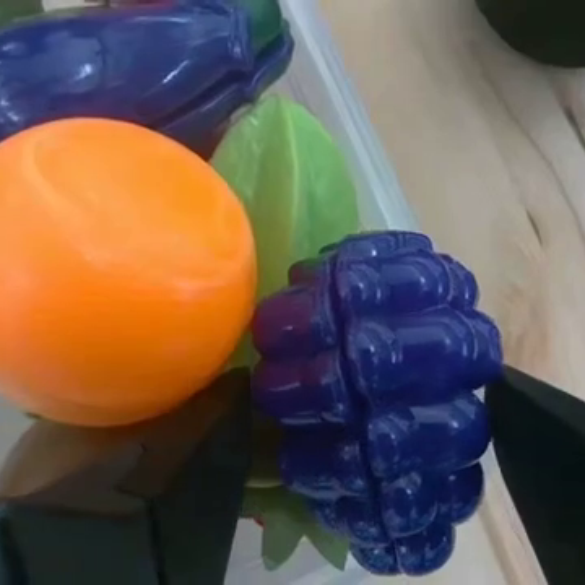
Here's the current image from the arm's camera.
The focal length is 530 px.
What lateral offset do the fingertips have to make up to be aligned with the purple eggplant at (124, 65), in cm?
left by 5 cm
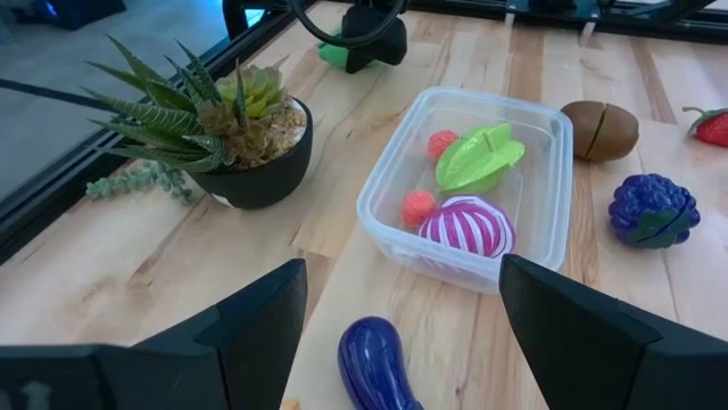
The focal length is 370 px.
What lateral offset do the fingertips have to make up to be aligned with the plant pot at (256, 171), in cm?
left by 8 cm
